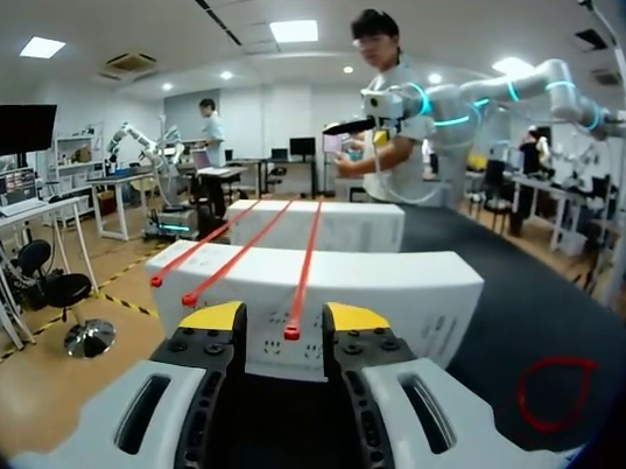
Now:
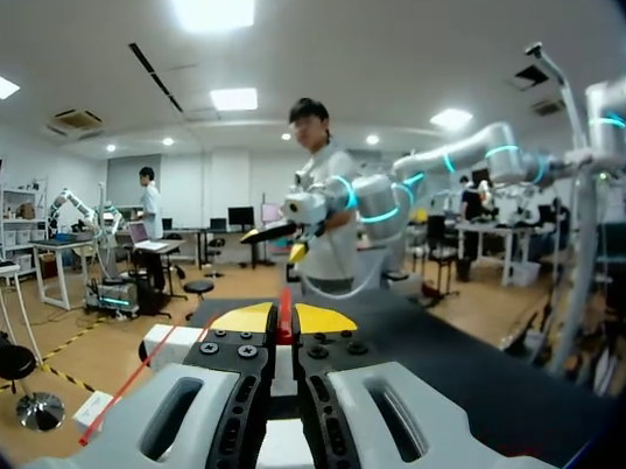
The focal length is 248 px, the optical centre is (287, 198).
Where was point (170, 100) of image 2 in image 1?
[228, 35]
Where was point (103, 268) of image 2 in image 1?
[163, 198]
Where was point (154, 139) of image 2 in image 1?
[212, 74]
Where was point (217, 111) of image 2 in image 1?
[277, 43]
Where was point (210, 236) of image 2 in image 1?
[271, 165]
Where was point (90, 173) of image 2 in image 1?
[147, 113]
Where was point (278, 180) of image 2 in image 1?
[340, 111]
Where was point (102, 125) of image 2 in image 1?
[157, 65]
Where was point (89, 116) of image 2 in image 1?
[143, 57]
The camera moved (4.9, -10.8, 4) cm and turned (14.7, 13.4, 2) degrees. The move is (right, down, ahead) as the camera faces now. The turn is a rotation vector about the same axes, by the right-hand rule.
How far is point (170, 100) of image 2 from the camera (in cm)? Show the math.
In image 1: (228, 35)
Lens distortion: too large to triangulate
Estimated depth ~ 294.1 cm
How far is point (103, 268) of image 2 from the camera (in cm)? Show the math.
In image 1: (163, 198)
Lens distortion: too large to triangulate
Estimated depth ~ 208.4 cm
